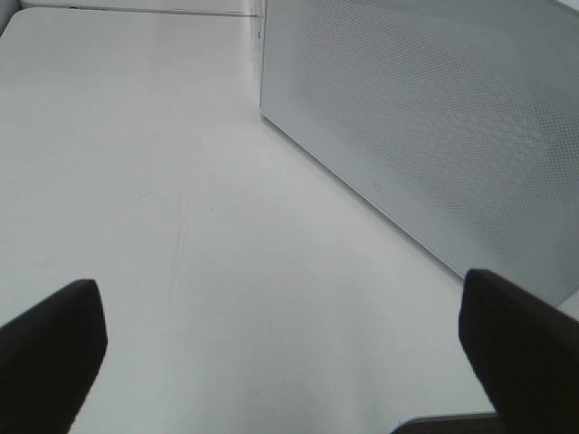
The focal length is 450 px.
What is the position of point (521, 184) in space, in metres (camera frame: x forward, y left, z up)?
(0.318, -0.165, 0.009)

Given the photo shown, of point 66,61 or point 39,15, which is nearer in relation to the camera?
point 66,61

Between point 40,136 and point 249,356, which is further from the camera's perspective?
point 40,136

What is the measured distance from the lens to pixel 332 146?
0.47 m

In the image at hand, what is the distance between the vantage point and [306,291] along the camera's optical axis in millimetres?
402

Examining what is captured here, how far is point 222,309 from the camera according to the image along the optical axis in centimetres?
38.3

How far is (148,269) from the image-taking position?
1.320 feet

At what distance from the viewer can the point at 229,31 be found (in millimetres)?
669

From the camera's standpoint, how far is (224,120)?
54.0cm

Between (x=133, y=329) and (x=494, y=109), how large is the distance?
321mm

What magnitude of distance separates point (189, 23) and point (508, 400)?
2.215 feet

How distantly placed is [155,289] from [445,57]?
29.8 centimetres

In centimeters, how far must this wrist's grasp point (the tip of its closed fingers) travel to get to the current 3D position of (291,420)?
25.0

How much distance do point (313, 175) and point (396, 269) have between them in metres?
0.14

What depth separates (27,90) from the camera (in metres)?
0.54

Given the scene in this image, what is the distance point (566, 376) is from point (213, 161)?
1.447 feet

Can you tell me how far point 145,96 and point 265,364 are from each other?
36.3cm

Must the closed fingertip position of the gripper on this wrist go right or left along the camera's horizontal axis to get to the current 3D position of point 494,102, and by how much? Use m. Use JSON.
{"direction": "right", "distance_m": 0.140}

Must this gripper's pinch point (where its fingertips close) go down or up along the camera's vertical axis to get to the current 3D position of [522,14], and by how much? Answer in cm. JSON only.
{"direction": "up", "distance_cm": 13.9}

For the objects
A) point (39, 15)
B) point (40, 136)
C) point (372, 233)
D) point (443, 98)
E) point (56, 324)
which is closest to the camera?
point (56, 324)

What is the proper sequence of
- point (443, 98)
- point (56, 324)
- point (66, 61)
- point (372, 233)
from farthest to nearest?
point (66, 61) → point (372, 233) → point (443, 98) → point (56, 324)

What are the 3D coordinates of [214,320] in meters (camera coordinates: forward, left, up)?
(0.377, 0.061, -0.104)

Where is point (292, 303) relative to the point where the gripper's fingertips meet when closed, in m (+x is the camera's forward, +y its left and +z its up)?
(0.272, -0.004, -0.062)

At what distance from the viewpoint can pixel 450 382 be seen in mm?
361

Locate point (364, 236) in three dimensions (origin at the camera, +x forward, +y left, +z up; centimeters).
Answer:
(44.6, -7.6, -3.9)

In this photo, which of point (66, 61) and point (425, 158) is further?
point (66, 61)

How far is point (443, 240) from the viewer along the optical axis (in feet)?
1.35
